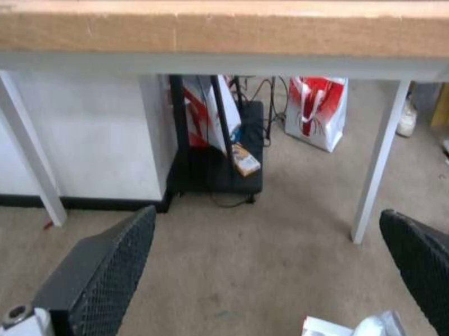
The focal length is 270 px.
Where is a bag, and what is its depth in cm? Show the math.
Pixel: (318, 99)
Edge pixels: (286, 109), (345, 116)
Span in the image = sqrt((345 - 286)**2 + (116 - 109)**2) = 59 px
True span ~ 32.6 cm
Distance from the camera = focal length * true span / span in the image = 270 * 32.6 / 59 = 149.2 cm
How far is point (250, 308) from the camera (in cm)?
90.3
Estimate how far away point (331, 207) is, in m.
1.22
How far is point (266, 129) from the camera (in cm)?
157.8
